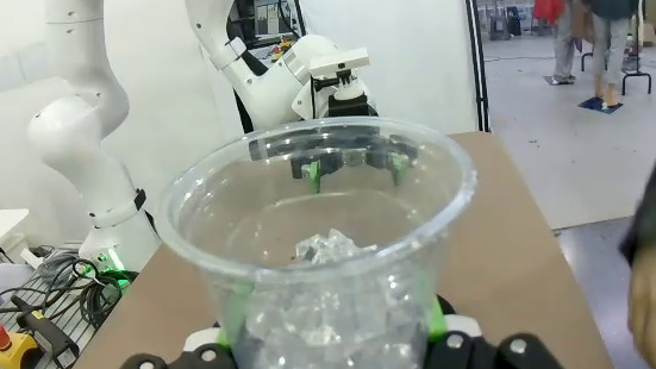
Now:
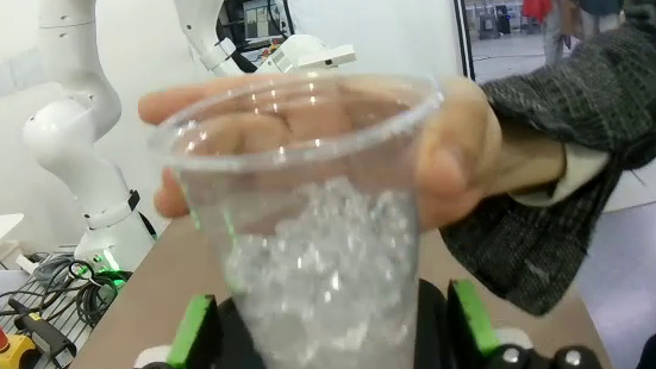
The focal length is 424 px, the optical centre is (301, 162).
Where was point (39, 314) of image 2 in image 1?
[42, 313]
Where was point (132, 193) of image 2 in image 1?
[138, 192]
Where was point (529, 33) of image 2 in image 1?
[539, 36]
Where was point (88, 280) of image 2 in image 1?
[92, 279]
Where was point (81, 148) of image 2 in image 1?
[87, 146]
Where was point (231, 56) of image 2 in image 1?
[241, 56]
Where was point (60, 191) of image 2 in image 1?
[66, 185]
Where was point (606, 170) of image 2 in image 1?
moved
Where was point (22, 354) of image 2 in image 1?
[23, 352]
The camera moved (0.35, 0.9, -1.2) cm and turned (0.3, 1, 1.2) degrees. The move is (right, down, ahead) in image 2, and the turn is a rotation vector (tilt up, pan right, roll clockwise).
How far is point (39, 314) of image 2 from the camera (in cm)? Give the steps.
Match in image 1: (42, 313)
Lens distortion: too large to triangulate
Estimated depth: about 69.0 cm
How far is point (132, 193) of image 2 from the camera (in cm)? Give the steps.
Match in image 1: (138, 192)
Lens distortion: too large to triangulate
Estimated depth: about 82.1 cm
